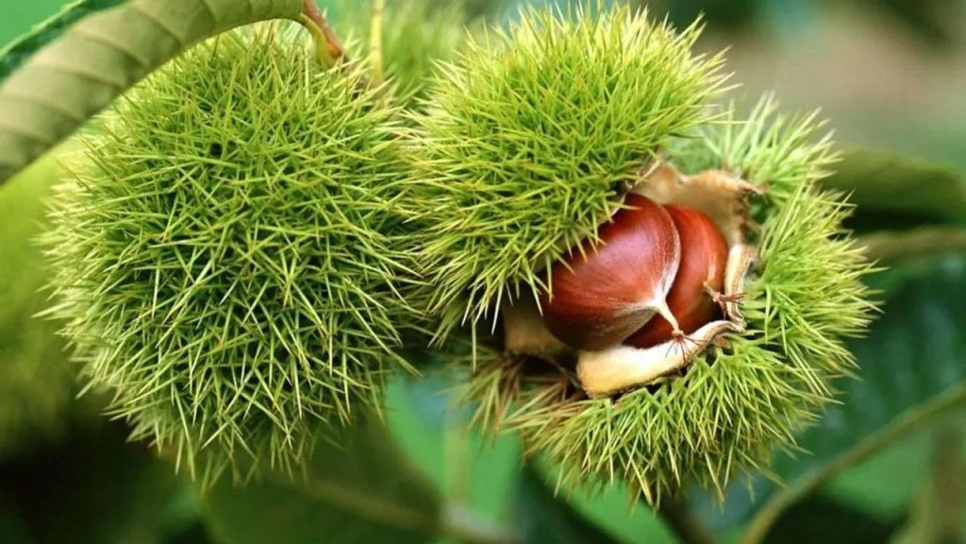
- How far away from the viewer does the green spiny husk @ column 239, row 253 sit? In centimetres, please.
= 24.4
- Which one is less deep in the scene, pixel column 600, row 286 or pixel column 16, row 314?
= pixel column 600, row 286
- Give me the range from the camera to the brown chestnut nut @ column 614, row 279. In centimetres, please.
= 25.5
